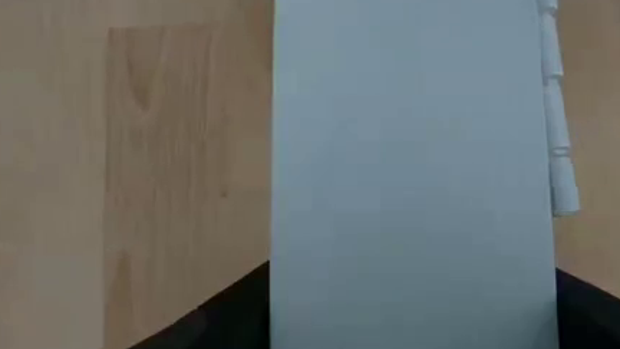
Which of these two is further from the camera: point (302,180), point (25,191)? Point (25,191)
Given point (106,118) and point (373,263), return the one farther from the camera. Point (106,118)
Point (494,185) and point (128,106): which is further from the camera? Point (128,106)
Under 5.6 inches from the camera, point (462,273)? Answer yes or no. Yes
